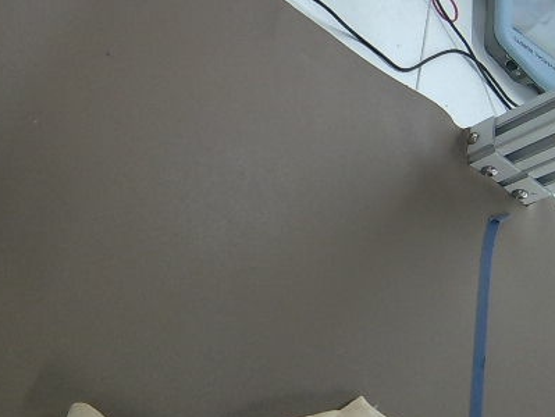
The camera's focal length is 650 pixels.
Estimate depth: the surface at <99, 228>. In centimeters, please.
28.7cm
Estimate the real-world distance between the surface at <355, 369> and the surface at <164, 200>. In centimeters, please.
13.4cm
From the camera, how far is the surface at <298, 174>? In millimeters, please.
370mm
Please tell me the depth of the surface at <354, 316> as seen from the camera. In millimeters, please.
360mm
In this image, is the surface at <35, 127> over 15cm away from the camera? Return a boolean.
true
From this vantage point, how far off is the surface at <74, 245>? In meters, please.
0.278m
